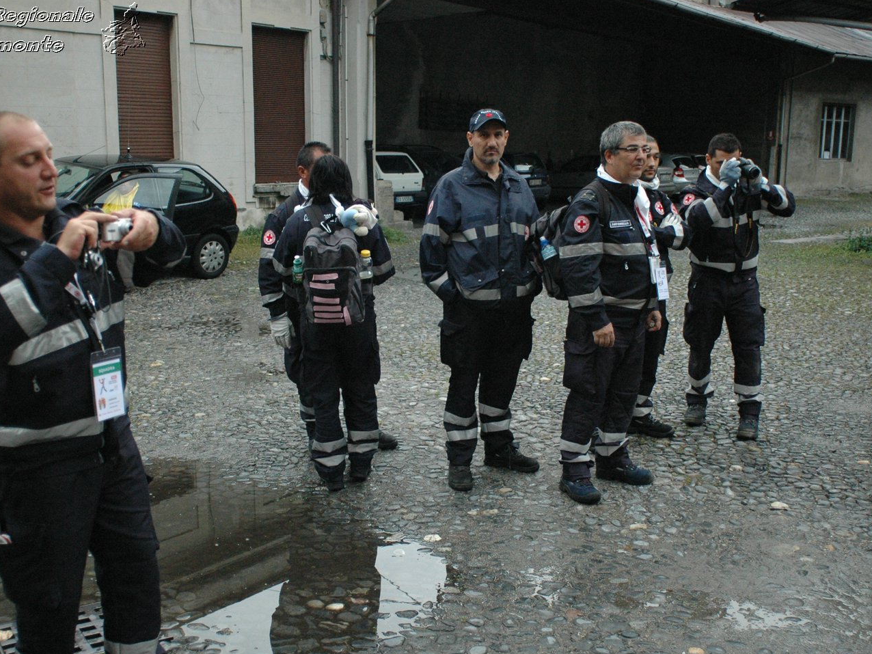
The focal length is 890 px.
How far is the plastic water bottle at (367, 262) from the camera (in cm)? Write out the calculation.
Edges: (364, 249), (367, 280)
True span ≈ 18.1 cm
Span in pixels = sqrt((367 - 364)^2 + (280 - 249)^2) = 31 px
Distance from the camera = focal length * true span / span in pixels = 890 * 18.1 / 31 = 519.6 cm
